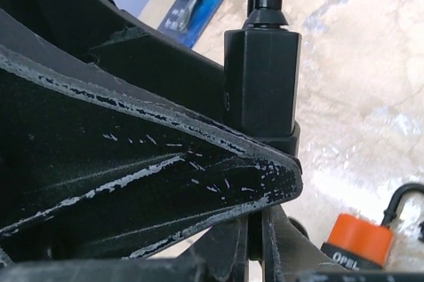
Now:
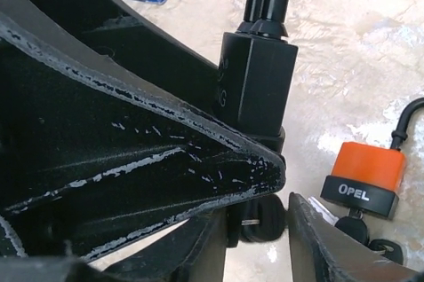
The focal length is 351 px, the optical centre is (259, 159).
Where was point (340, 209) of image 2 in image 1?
hidden
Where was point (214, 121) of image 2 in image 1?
moved
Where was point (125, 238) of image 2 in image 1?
moved
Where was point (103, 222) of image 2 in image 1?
moved
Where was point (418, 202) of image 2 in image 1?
hidden
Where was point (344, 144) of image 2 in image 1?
[340, 215]
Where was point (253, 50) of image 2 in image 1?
moved
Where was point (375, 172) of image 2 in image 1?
[366, 246]
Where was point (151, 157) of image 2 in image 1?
moved
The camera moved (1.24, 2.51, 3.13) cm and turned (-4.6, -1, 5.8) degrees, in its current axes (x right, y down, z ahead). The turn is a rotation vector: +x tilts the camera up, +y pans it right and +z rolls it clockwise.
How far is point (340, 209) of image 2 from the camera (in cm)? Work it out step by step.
Same point in image 1: hidden, so can't triangulate
Depth ≈ 24.1 cm
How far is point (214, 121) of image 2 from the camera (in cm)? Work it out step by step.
Same point in image 1: it moved, so can't triangulate
Depth ≈ 10.5 cm
